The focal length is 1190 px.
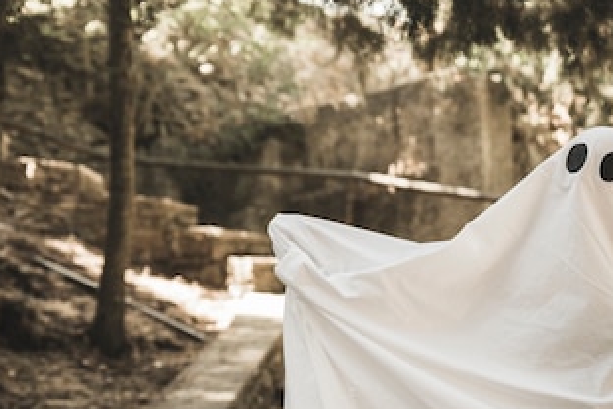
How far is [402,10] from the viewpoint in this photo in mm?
6600

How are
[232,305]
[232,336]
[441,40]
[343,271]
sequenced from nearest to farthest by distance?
1. [343,271]
2. [441,40]
3. [232,336]
4. [232,305]

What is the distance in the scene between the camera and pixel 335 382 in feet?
12.7

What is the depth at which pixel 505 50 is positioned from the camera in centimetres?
1224

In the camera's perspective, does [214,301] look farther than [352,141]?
No

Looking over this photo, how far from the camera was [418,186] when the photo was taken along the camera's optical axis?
12515mm

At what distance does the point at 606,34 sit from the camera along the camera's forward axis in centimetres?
674

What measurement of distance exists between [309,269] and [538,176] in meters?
0.93

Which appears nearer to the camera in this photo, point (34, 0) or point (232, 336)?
point (232, 336)

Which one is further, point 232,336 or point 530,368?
point 232,336

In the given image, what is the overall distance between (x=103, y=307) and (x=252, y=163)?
6.28 meters

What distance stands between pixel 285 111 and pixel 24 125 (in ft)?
10.4

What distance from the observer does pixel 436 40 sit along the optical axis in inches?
268

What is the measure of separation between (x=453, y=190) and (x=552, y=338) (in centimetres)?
904

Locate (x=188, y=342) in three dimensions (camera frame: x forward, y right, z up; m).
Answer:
(9.29, -0.92, -1.08)

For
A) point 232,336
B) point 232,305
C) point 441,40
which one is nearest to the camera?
point 441,40

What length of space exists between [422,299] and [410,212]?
9393 mm

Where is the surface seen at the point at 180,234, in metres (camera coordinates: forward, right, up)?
(12.14, -1.27, -0.30)

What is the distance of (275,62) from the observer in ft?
51.4

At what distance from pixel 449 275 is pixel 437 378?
33cm

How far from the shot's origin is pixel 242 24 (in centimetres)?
1464

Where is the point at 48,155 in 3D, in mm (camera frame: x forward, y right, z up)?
(13871, -2979, 567)

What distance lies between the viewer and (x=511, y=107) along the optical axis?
527 inches
